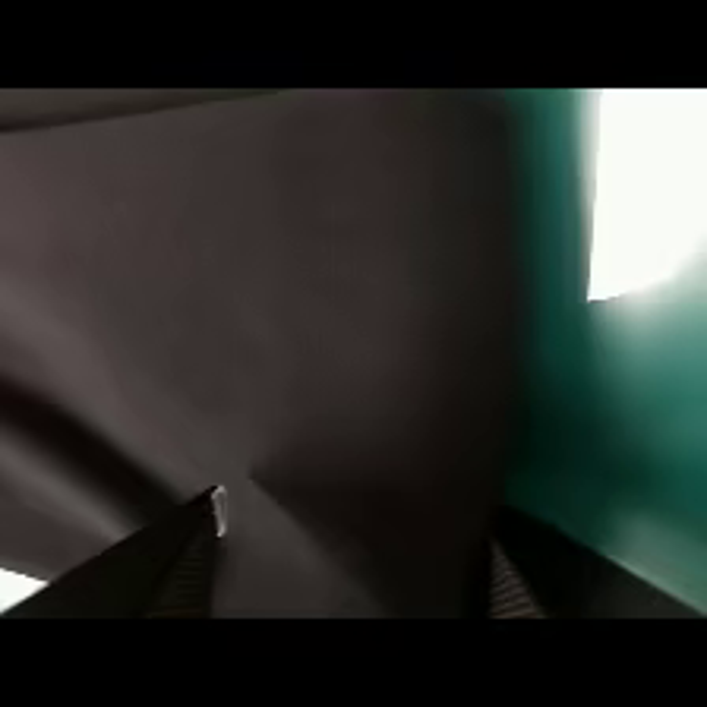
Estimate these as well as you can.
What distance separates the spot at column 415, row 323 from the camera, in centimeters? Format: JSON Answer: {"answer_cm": 14.2}
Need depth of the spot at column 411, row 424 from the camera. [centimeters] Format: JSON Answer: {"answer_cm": 14.8}
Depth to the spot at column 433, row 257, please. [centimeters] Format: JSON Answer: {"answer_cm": 13.6}
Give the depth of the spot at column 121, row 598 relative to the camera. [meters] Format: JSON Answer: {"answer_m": 0.110}
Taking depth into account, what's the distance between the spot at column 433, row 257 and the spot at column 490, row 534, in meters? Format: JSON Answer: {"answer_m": 0.056}
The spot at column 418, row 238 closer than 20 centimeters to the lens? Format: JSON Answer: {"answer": true}
